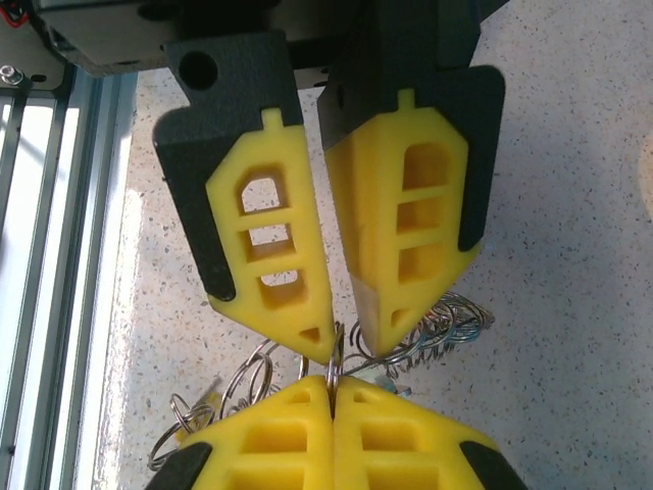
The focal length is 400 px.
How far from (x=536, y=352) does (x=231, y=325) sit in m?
0.229

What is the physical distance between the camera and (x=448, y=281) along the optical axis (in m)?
0.096

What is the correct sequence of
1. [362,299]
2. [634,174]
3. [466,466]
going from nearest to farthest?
[466,466], [362,299], [634,174]

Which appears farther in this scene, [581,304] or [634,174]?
[634,174]

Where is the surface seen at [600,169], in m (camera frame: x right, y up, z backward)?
(0.241, 0.070, -0.350)

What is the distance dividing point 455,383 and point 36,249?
313 mm

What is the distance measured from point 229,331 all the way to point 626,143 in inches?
15.09

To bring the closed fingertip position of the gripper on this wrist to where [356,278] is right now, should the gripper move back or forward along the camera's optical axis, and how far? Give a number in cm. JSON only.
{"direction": "forward", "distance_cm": 1.8}

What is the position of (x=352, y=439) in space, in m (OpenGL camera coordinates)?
(0.004, -0.031, -0.064)

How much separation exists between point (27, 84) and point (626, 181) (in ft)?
1.637

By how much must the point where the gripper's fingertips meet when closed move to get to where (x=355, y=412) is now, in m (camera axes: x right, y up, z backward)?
(0.004, 0.005, 0.020)

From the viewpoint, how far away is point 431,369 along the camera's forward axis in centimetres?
28.9

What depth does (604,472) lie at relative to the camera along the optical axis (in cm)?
28.6

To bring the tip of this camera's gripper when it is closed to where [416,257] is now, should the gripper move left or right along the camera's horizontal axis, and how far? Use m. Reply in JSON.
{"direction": "right", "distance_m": 0.020}

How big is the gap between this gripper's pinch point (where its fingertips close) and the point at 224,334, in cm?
20.0

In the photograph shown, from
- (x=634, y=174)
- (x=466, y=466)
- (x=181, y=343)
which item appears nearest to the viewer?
(x=466, y=466)

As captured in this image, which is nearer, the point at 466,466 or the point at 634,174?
the point at 466,466

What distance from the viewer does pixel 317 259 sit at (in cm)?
8.5

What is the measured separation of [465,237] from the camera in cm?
9.2

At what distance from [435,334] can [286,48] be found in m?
0.260

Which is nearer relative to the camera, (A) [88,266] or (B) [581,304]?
(A) [88,266]

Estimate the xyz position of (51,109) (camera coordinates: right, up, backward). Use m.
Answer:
(-0.212, 0.107, -0.303)

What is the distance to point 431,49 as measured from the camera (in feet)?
0.235

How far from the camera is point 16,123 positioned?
0.297m

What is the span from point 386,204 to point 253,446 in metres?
0.052

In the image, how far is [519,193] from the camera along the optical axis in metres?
0.334

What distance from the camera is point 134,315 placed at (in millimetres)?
273
